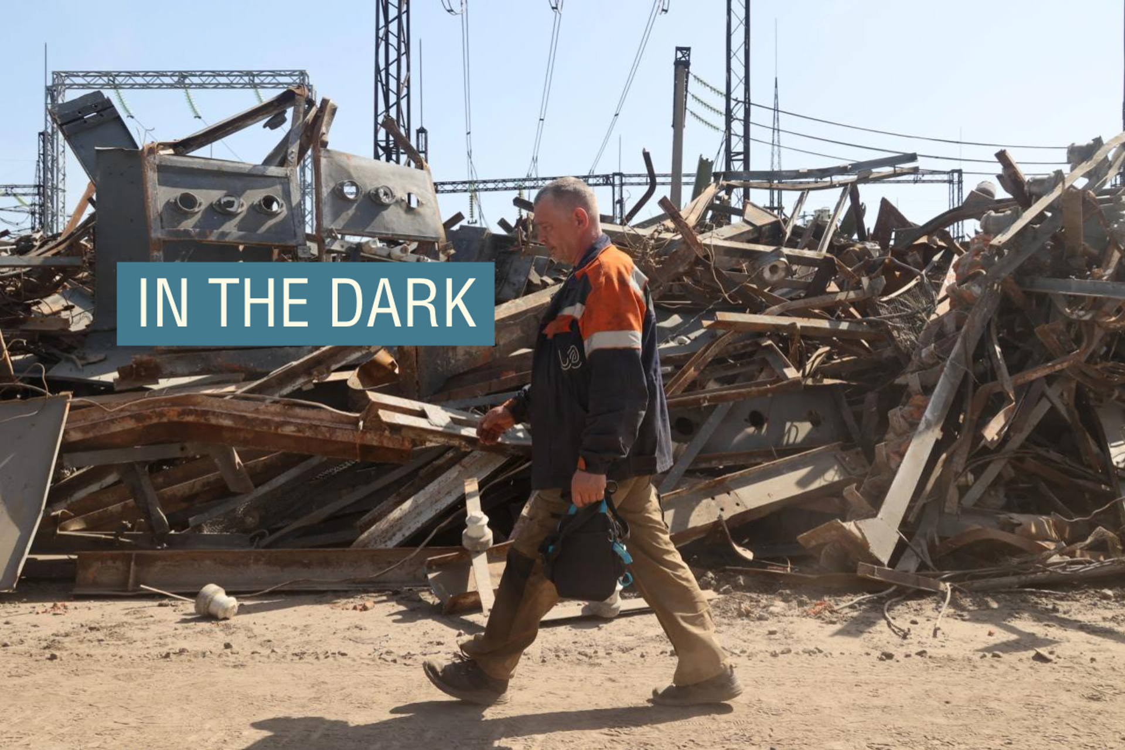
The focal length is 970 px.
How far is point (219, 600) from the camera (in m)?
4.926
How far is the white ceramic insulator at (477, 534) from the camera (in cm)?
502.7
